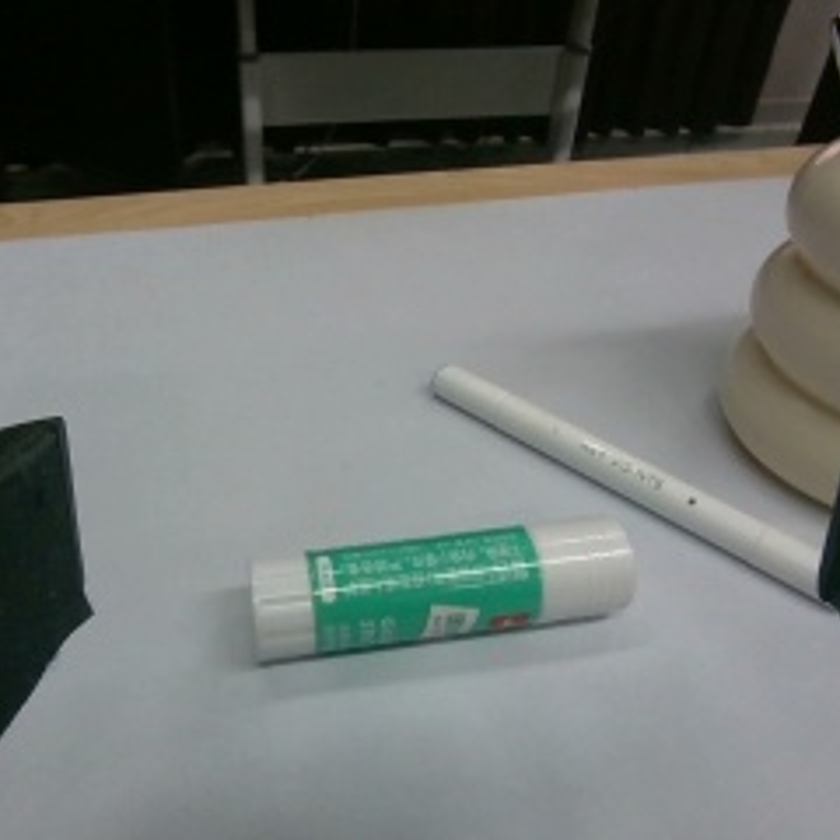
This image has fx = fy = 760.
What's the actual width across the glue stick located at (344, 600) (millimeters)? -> Roughly 24 millimeters
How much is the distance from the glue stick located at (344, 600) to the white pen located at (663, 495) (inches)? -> Roughly 4.3 inches
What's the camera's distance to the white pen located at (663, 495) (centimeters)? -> Roughly 23.1 centimeters
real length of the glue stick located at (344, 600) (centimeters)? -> Roughly 9.4 centimeters
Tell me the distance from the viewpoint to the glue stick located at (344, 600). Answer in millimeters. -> Roughly 180 millimeters
